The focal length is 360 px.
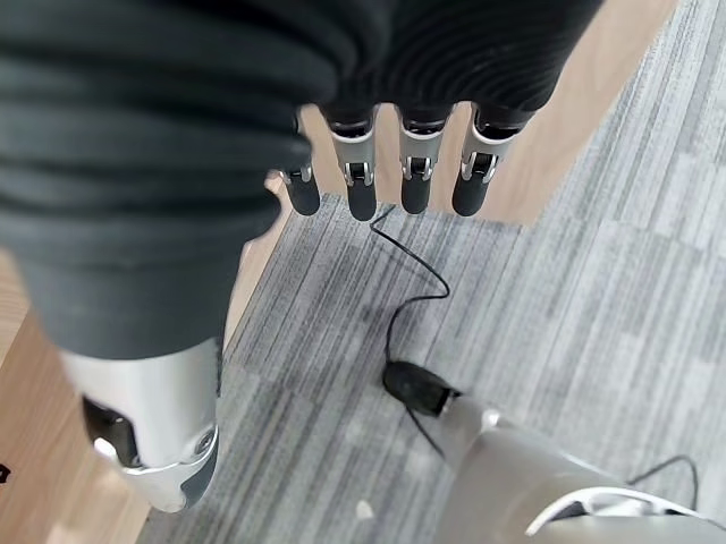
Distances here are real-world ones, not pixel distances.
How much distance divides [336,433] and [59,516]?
18.80 inches

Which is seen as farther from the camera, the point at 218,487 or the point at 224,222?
the point at 218,487

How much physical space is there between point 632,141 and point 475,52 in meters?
0.779

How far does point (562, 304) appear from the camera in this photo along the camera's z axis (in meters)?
0.599

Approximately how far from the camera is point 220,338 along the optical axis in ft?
0.266

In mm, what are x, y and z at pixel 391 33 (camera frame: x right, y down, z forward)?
(8, -43, 60)

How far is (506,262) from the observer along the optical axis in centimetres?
62.9

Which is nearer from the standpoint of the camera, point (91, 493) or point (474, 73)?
point (474, 73)

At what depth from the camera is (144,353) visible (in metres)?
0.062

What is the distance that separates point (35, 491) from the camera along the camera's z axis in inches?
23.79

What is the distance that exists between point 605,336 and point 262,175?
679mm

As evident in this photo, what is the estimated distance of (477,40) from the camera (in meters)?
0.064

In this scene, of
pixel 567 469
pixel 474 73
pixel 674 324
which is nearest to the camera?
pixel 474 73

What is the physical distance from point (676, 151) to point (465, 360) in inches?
20.46

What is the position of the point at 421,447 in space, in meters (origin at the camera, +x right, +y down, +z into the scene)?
(0.123, 0.259, 0.587)

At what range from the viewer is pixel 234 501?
2.027 ft

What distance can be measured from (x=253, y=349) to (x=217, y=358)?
60.8cm

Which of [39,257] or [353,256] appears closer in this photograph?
[39,257]

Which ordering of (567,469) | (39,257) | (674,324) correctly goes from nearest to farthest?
(39,257), (567,469), (674,324)

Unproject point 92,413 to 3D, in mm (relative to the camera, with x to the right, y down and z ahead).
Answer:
(-51, 25, 72)

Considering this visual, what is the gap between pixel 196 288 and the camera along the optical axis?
6.3 cm

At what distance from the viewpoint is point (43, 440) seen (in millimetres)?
622

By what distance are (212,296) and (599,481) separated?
229mm
